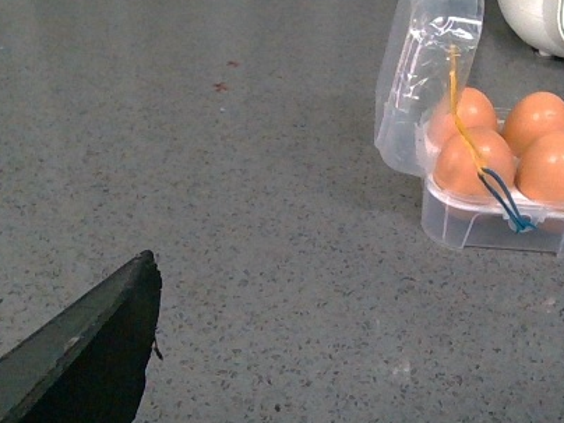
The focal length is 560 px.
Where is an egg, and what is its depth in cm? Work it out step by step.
Position in the image: (556, 168)
Opposite edges: (556, 131), (556, 203)
Apparent span = 203 - 131 = 72 px
Physical span: about 3.9 cm
Distance = focal length * physical span / apparent span = 560 * 3.9 / 72 = 30.3 cm
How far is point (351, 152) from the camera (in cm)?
38.6
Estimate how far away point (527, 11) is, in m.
0.53
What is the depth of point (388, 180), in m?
0.36
